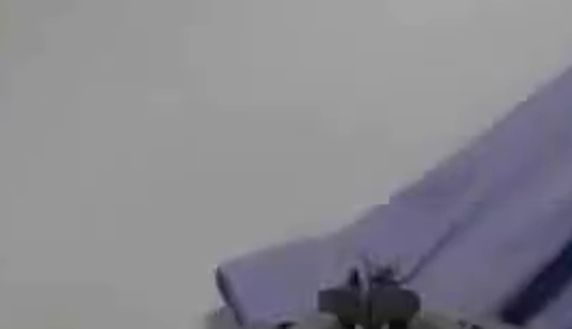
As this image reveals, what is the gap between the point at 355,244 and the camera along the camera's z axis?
0.928 feet

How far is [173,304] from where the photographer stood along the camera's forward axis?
305 mm

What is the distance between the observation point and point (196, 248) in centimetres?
32.3

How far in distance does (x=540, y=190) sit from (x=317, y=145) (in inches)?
4.50

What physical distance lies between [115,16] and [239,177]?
18.1cm

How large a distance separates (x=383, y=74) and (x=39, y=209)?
0.19 metres

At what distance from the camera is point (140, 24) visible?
17.92 inches

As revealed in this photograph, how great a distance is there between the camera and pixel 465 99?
35.9 centimetres

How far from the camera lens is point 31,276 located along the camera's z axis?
32.8 cm

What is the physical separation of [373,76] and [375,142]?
5.1cm

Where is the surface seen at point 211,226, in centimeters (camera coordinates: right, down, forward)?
(-3.3, 2.8, 33.0)

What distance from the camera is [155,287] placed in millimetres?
312

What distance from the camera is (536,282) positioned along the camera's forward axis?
0.880 ft

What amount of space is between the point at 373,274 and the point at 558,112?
0.12m

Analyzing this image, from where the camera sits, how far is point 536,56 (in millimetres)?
371

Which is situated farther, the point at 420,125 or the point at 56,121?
the point at 56,121

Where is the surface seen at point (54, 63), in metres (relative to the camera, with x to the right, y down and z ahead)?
(-0.141, -0.063, 0.440)

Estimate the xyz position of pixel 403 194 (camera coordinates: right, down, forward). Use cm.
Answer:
(4.9, 1.2, 29.5)

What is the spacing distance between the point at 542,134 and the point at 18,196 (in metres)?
0.26
